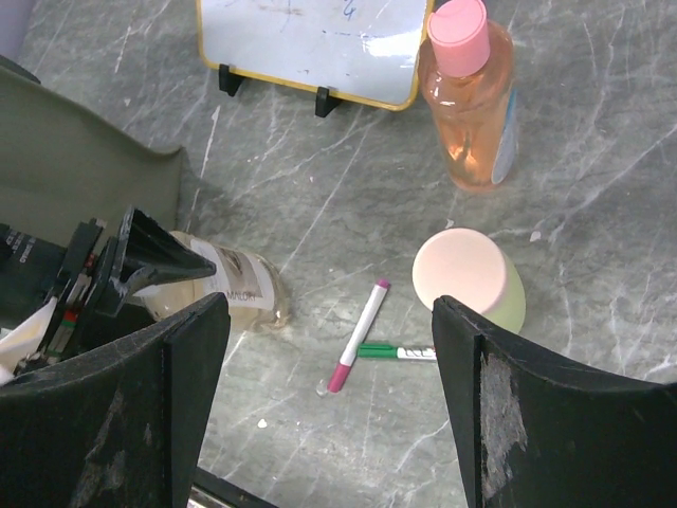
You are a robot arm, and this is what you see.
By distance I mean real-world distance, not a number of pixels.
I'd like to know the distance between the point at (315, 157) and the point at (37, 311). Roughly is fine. From the point at (315, 157) to the point at (37, 311) it is 13 in.
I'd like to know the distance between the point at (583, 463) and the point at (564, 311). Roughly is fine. From the point at (583, 463) to the point at (564, 311) it is 13 in.
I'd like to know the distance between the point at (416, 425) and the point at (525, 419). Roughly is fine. From the point at (416, 425) to the point at (525, 419) it is 13 in.
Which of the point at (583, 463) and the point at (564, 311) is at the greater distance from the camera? Looking at the point at (583, 463) and the point at (564, 311), the one further back is the point at (564, 311).
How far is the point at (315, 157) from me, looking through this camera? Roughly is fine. The distance between the lens and the point at (315, 157) is 19 in.
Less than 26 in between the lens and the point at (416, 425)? Yes
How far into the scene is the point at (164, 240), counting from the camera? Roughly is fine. The point at (164, 240) lies at roughly 11 in from the camera.
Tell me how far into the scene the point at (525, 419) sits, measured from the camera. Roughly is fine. The point at (525, 419) sits 3 in from the camera.
